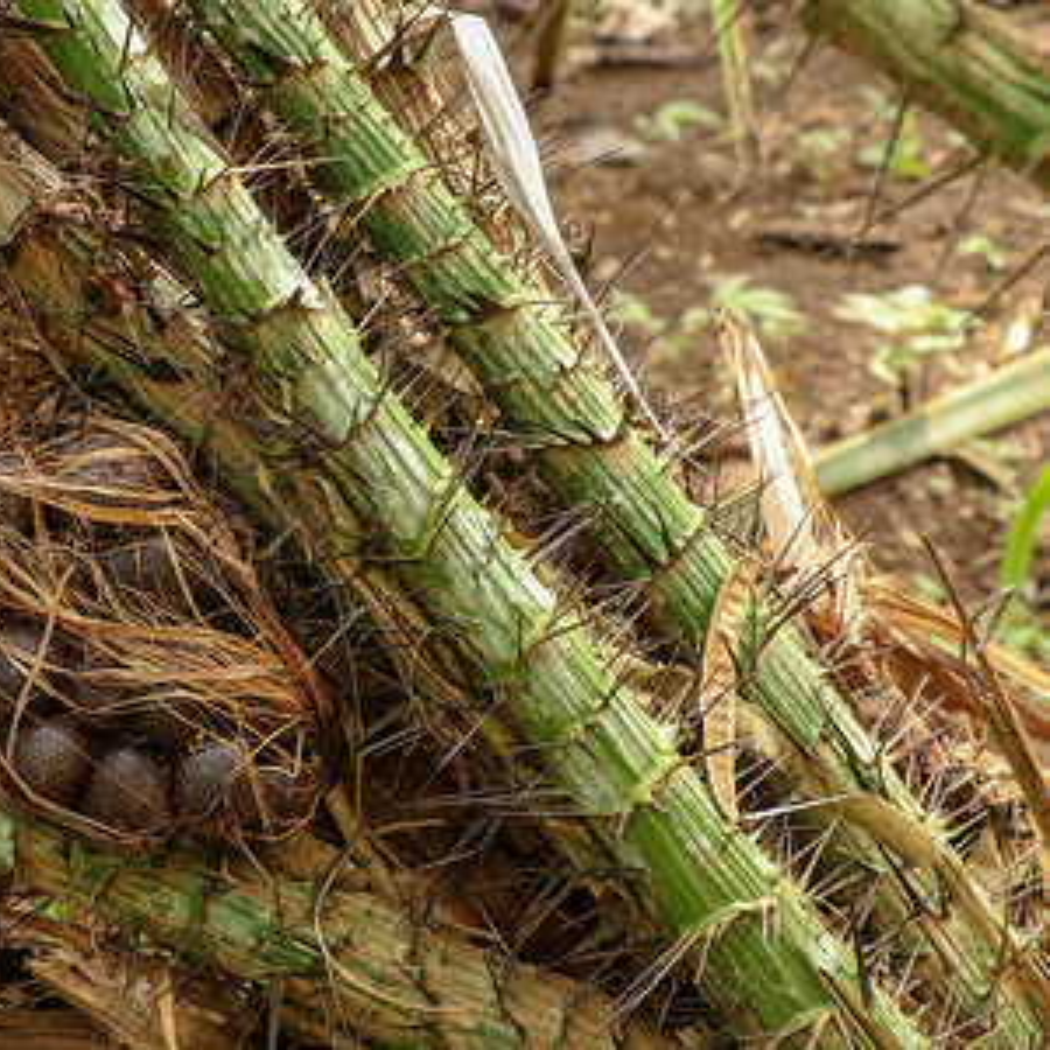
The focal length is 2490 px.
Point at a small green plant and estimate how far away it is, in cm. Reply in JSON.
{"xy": [904, 327], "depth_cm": 240.8}
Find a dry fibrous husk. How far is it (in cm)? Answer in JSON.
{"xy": [117, 635], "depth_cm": 133.3}
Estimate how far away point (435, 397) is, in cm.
143.5
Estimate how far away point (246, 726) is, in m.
1.345
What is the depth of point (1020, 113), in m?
1.014
